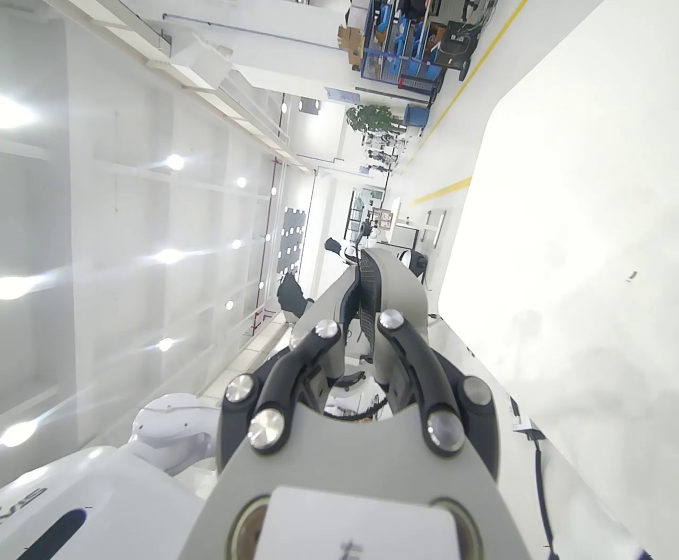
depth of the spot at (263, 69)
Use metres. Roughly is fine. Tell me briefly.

About 4.1 m from the camera.

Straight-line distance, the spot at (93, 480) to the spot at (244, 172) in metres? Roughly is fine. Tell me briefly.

Straight line: 7.0 m.

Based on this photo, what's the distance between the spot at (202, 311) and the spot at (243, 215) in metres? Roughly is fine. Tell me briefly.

Looks like 2.6 m.

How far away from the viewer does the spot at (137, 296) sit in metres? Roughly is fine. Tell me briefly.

Approximately 4.1 m.

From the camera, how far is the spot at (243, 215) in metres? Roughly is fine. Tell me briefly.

Around 6.4 m.

